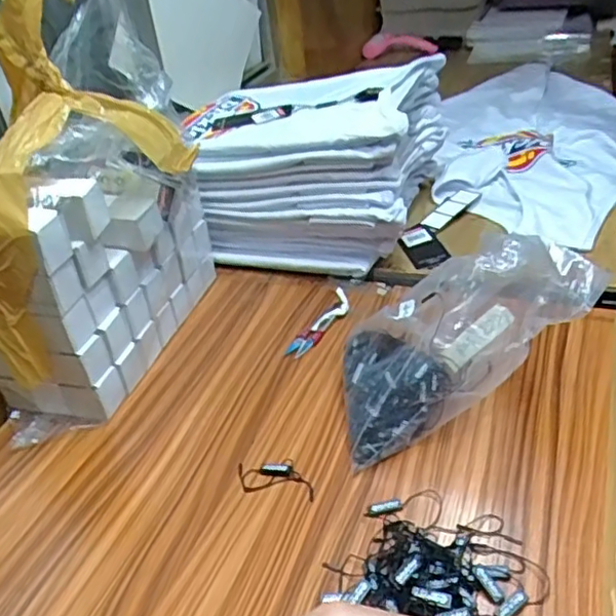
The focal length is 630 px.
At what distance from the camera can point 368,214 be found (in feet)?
2.442

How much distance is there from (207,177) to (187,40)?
1.220 ft

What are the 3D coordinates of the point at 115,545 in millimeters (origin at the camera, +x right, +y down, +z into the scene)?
(-159, 196, 521)

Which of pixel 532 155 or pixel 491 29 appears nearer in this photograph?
pixel 532 155

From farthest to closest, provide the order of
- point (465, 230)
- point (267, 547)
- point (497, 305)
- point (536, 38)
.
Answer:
point (536, 38) > point (465, 230) > point (497, 305) > point (267, 547)

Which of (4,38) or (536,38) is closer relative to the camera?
(4,38)

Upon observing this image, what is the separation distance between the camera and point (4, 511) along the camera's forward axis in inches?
22.05

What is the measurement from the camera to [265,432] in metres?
0.611

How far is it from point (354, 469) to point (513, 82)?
3.544 ft

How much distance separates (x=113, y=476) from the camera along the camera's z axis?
0.590 m

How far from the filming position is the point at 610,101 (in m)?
1.205

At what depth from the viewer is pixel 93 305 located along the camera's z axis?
2.035ft

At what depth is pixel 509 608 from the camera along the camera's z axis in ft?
1.431

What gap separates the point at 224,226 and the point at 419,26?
111.2 centimetres

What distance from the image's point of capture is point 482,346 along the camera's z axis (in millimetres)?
612

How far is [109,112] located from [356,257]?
349 mm

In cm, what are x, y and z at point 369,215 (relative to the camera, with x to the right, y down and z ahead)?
(7.1, -10.8, 74.5)

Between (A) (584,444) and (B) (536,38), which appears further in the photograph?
(B) (536,38)

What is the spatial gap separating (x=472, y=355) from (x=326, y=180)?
0.914ft

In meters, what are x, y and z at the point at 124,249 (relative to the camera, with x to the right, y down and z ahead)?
(-0.187, -0.059, 0.654)

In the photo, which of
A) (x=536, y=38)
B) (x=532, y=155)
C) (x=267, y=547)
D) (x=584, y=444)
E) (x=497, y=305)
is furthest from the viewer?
(x=536, y=38)

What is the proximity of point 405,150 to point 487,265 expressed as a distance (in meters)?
0.430

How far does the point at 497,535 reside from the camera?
487mm
